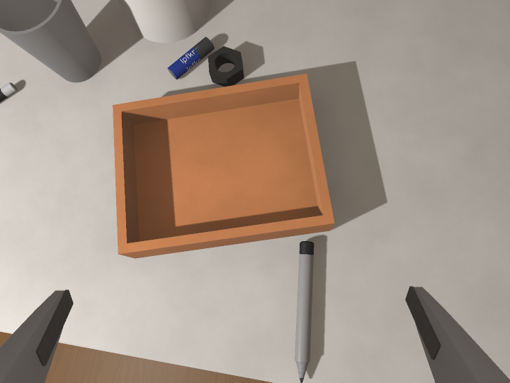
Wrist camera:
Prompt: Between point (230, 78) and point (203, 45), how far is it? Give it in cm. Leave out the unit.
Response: 4.8

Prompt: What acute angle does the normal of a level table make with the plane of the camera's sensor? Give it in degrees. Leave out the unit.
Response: 74

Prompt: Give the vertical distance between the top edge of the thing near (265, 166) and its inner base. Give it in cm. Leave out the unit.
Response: 2.9

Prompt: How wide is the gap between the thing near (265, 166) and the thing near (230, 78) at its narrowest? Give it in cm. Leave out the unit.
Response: 1.9

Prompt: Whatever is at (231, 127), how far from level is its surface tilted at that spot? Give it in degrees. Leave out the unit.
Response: 0

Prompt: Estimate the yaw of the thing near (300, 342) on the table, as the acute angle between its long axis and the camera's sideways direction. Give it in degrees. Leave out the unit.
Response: 86

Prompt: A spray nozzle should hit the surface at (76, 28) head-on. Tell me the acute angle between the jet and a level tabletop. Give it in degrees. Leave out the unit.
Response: 6

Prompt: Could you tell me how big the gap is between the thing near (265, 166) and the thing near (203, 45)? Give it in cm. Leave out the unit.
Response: 3.5

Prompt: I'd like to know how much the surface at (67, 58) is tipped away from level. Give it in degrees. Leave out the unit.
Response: 84

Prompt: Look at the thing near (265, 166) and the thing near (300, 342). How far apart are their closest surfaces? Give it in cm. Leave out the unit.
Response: 0.7

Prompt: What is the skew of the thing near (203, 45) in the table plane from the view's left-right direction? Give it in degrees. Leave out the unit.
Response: 42

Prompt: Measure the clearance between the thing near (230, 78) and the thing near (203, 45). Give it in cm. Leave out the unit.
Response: 1.0

